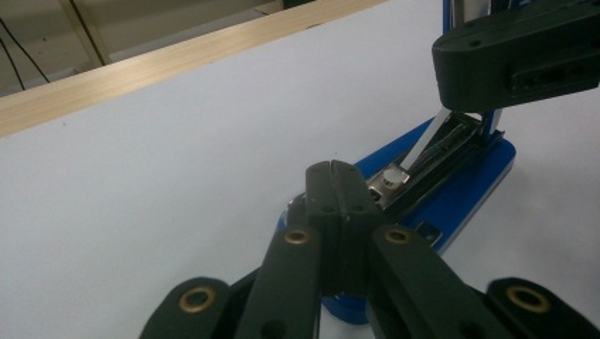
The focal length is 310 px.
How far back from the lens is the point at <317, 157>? 174 millimetres
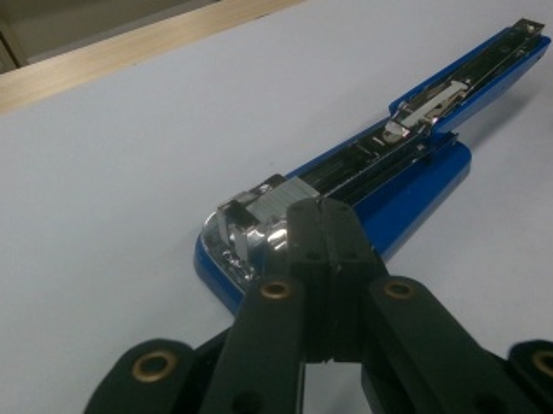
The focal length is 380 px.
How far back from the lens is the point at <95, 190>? 178 millimetres
